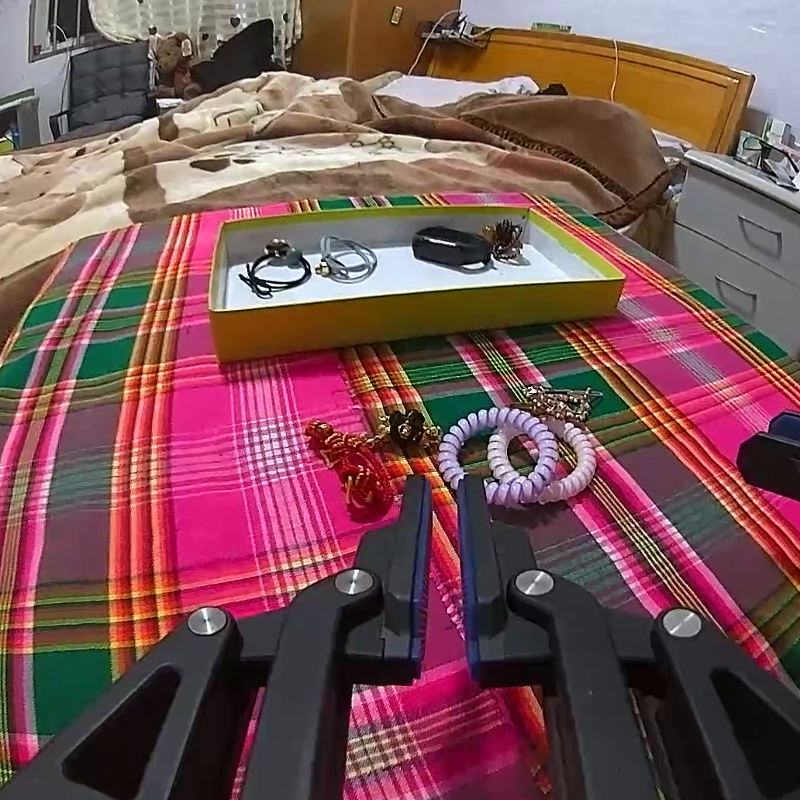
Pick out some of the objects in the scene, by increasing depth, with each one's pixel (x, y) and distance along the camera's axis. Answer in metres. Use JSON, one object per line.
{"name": "white spiral hair tie", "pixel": [518, 491], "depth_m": 0.190}
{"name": "white spiral hair tie", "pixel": [563, 488], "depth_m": 0.200}
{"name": "black hair tie", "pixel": [277, 252], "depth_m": 0.352}
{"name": "yellow cardboard box", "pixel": [558, 277], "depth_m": 0.392}

